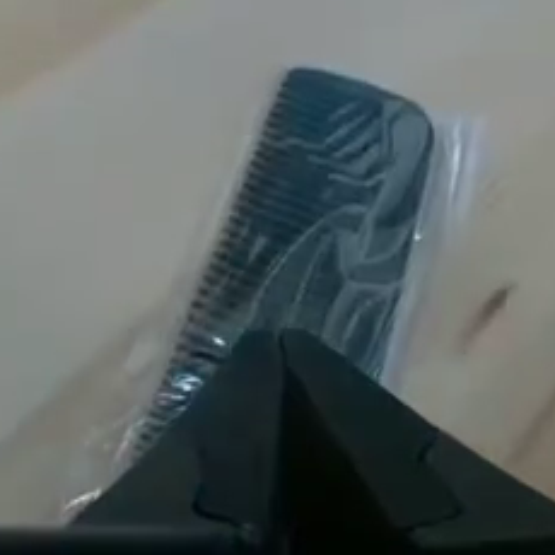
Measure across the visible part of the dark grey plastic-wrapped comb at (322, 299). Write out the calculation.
True size ≈ 2.9 cm
Endpoints: (212, 253), (395, 330)
Size in the image = √((395 - 212)² + (330 - 253)²) = 199 px
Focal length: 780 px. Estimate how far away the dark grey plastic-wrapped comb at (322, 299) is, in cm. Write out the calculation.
Distance = focal length × true size / size in the image = 780 × 2.9 / 199 = 11.4 cm
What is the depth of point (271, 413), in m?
0.079
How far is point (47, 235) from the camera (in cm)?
11.1
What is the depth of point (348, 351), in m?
0.110
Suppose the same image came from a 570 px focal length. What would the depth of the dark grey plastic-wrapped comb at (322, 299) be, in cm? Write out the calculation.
Distance = focal length × true size / size in the image = 570 × 2.9 / 199 = 8.3 cm
